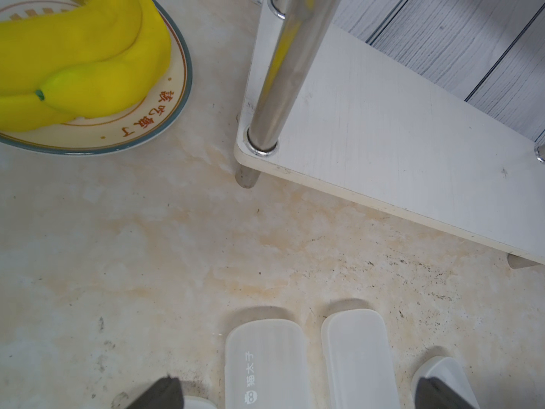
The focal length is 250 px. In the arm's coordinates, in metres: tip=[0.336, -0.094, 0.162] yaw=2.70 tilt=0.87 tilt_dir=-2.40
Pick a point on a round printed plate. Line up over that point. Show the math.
Round printed plate: pixel (84, 136)
Going straight down, the gripper lands at: (225, 354)
Gap right in the picture ≈ -0.129 m
Gap up in the picture ≈ 0.163 m
Picture right, in the arm's axes = (cos(yaw), sin(yaw)) = (cos(2.70), sin(2.70)) = (-0.904, 0.427)
Picture up, in the arm's axes = (-sin(yaw), cos(yaw)) = (-0.427, -0.904)
Move = gap right · picture right + gap up · picture up = -0.129 · (-0.904, 0.427) + 0.163 · (-0.427, -0.904) = (0.047, -0.202) m
Target = tip + move = (0.336, -0.094) + (0.047, -0.202) = (0.383, -0.296) m
Distance to move = √(0.047² + (-0.202)²) = 0.207 m
Lined up before the move (within 0.02 m)? 0.207 ≥ 0.02, so no
